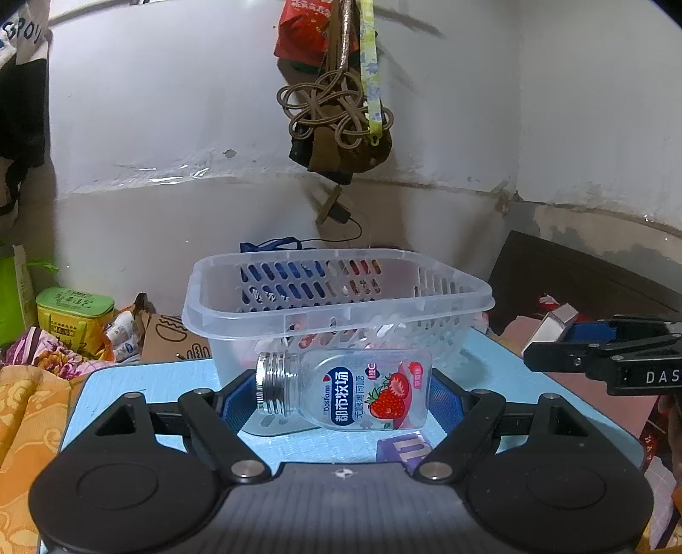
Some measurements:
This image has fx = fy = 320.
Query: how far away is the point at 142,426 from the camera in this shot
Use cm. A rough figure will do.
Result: It's about 7 centimeters away.
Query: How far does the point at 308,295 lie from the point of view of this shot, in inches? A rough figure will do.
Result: 16 inches, roughly.
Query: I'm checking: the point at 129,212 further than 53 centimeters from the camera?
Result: Yes.
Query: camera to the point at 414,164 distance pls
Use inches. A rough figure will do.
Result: 42 inches.
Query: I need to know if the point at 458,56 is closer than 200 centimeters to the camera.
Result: Yes.
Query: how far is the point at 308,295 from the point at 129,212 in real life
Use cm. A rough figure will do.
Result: The distance is about 78 centimeters.
